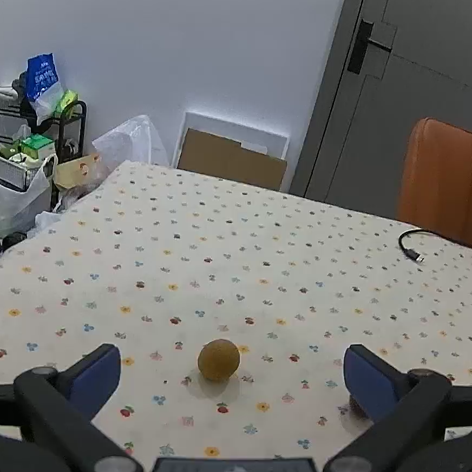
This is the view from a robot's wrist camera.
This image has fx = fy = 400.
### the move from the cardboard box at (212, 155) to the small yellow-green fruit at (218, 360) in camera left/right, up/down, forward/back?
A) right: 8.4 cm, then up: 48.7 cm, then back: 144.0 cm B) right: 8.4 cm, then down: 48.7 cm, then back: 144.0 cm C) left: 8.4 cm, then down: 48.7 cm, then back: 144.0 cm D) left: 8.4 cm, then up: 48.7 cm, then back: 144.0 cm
B)

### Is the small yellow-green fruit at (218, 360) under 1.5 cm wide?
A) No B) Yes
A)

